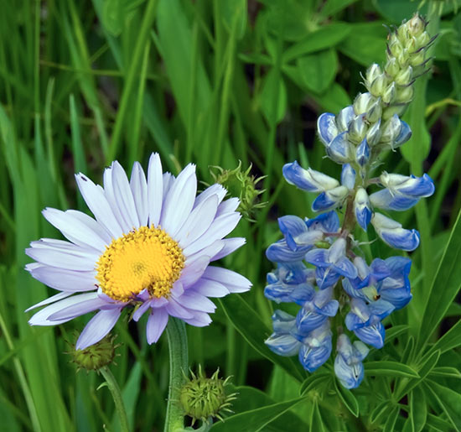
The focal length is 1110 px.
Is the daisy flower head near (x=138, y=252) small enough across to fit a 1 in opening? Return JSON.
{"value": false}
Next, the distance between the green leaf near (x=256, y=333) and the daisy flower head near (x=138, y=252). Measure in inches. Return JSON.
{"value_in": 1.5}
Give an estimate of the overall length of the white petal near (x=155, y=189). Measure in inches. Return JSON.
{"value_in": 0.6}
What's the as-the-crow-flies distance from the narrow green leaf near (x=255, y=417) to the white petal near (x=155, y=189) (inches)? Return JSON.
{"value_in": 2.2}
